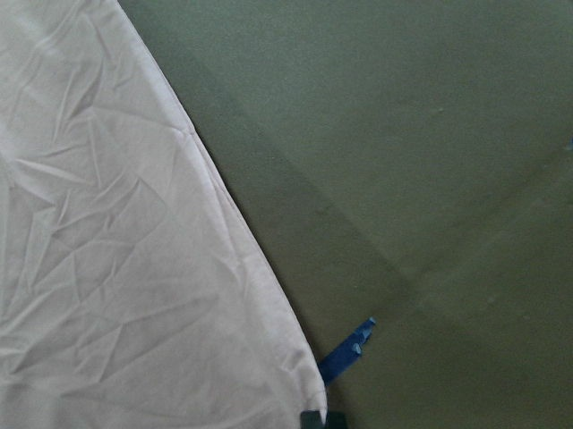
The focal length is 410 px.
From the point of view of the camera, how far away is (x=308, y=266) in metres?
0.202

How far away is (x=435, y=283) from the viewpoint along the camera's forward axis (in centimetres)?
19.0

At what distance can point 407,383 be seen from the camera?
0.186 metres

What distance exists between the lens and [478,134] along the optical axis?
0.645 ft

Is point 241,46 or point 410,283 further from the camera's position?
point 241,46

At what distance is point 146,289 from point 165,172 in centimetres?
6.3

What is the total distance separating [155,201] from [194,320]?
0.067 m

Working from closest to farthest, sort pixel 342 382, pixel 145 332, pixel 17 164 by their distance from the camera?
pixel 342 382
pixel 145 332
pixel 17 164

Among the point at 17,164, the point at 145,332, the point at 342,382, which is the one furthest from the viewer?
the point at 17,164

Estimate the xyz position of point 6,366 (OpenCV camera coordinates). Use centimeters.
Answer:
(-15.4, 8.4, 22.5)

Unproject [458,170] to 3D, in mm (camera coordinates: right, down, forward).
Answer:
(81, -20, 196)

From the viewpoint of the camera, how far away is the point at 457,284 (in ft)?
0.618

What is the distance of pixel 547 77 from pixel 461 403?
0.155 m

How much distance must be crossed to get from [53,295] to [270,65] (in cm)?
17.3

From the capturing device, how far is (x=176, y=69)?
0.764ft

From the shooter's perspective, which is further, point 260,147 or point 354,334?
point 260,147

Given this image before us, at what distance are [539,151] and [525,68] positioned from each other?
0.041 m

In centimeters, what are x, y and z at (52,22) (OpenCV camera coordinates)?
(-14.4, -11.7, 25.3)

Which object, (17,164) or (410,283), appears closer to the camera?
(410,283)

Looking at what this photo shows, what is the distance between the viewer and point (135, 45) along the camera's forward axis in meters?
0.239

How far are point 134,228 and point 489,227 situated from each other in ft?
0.583

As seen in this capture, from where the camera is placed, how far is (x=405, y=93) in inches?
8.12

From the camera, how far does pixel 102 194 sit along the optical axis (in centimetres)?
23.0
